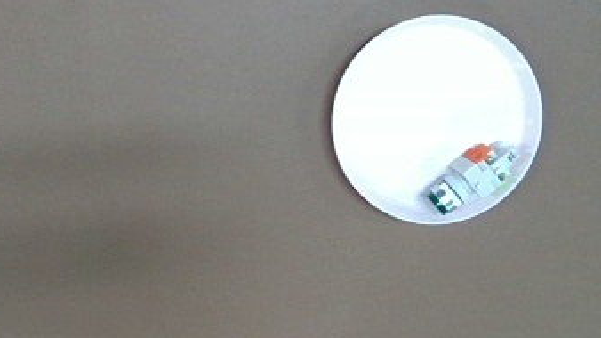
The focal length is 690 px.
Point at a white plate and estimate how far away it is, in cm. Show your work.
Pixel: (438, 86)
Edges: (333, 120), (541, 120)
Apparent size = 541 - 333 = 208 px
Physical size ≈ 18.3 cm
Distance from the camera = focal length · physical size / apparent size = 690 · 18.3 / 208 = 60.7 cm
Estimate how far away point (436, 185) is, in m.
0.604
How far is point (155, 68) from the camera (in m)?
0.614
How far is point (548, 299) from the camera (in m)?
0.635
